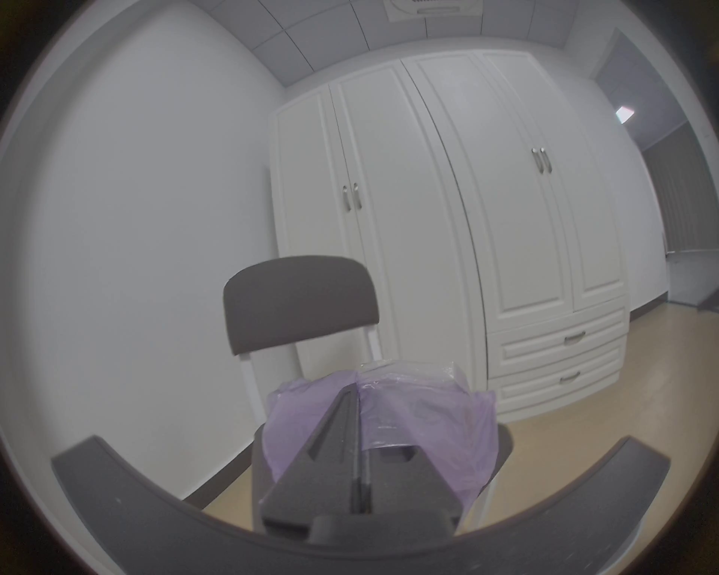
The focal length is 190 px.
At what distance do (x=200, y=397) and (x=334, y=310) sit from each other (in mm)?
645

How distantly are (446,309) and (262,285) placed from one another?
0.59 meters

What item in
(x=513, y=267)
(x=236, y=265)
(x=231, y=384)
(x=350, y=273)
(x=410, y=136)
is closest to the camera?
(x=350, y=273)

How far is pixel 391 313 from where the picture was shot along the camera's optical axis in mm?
719

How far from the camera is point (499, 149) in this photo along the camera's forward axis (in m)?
0.54

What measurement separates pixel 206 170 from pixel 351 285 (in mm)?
927

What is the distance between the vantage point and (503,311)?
0.60 m

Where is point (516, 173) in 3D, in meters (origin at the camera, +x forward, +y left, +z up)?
(0.534, -0.591, 0.430)

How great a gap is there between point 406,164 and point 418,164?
0.04 meters

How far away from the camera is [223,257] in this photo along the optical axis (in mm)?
775

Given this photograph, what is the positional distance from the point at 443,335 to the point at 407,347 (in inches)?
5.68

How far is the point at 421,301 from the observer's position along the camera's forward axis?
682mm

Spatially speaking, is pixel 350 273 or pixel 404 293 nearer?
pixel 350 273

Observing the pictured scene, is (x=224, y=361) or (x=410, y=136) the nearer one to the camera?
(x=410, y=136)

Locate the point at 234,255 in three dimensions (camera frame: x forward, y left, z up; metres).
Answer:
(0.841, 0.606, 0.158)

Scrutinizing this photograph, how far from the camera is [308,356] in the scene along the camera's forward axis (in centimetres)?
83.8

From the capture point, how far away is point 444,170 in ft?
2.02

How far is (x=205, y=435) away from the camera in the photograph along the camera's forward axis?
0.50m

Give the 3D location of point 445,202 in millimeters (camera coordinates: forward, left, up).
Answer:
(629, -312, 310)

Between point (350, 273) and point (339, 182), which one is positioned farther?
point (339, 182)

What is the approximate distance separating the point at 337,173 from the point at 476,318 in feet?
2.59

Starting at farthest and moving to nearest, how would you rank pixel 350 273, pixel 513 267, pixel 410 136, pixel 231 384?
pixel 231 384
pixel 410 136
pixel 513 267
pixel 350 273

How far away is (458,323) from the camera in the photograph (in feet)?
2.13
